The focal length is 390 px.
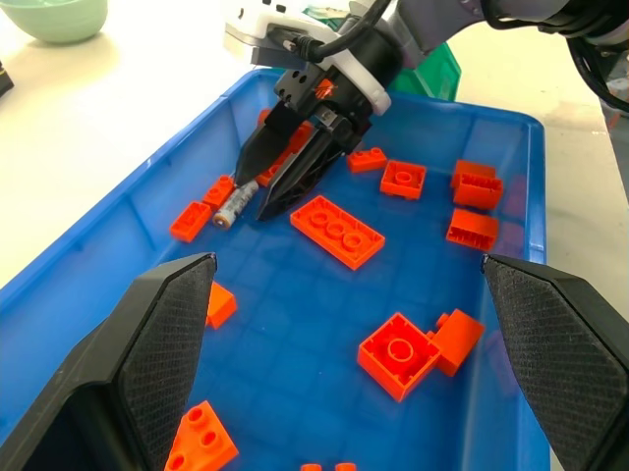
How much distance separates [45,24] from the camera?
0.470 metres

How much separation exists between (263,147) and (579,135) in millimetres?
311

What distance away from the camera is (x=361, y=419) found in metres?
0.186

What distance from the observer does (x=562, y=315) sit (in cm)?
7.0

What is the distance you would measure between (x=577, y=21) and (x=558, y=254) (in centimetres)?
14.5

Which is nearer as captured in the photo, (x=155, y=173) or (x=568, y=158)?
(x=155, y=173)

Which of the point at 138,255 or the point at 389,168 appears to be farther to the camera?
the point at 389,168

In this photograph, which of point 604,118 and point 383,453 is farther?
point 604,118

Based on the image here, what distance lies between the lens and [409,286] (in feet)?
0.780

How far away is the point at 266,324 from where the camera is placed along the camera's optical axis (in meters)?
0.222

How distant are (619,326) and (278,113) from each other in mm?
253

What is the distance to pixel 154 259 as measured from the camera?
0.249m

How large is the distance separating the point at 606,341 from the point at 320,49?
0.645 feet

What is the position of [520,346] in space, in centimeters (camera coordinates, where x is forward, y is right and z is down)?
(8.5, 4.6, 2.4)

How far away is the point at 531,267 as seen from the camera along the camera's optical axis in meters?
0.087

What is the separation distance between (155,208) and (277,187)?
8.0 centimetres

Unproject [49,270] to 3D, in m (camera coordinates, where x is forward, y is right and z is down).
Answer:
(0.180, -0.127, 0.015)

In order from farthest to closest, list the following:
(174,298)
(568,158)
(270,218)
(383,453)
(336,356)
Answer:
(568,158) > (270,218) > (336,356) > (383,453) > (174,298)

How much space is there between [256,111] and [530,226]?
231mm

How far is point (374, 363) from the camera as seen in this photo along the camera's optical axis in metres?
0.186

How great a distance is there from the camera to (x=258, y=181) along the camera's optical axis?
11.53 inches

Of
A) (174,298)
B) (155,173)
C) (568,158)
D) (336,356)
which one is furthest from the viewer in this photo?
(568,158)

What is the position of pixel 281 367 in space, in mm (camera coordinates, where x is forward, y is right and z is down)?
(204, -18, 69)
